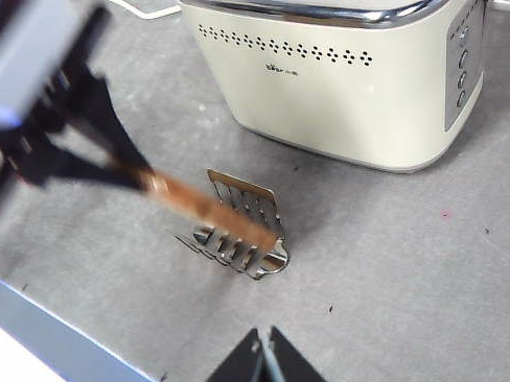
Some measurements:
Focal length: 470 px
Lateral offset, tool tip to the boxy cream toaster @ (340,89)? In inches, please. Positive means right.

2.4

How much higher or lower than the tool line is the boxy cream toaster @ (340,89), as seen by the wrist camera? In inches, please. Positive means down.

-2.2

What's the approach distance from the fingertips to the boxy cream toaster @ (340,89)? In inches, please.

11.6

